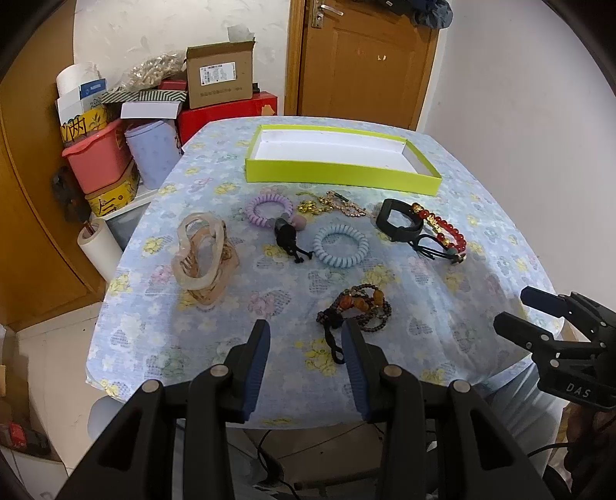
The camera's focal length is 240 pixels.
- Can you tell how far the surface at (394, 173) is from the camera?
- Roughly 11.1 in.
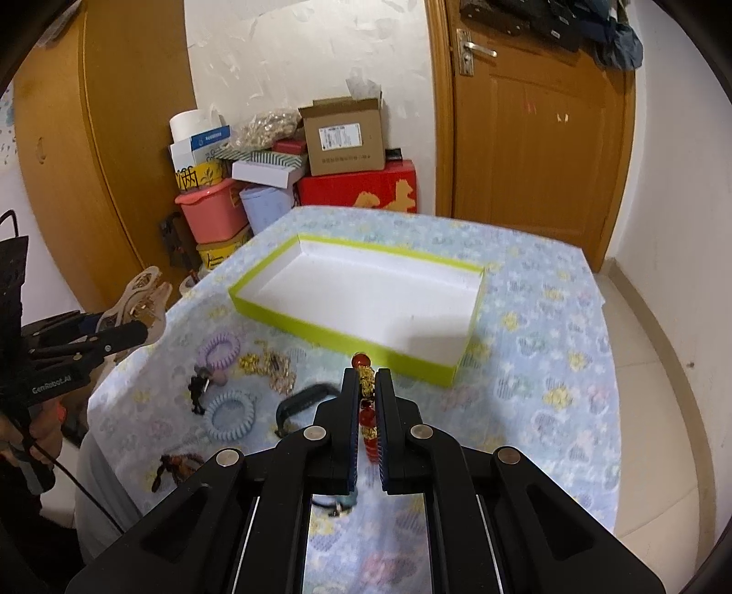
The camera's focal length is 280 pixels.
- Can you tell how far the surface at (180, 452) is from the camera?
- Roughly 7.7 in.
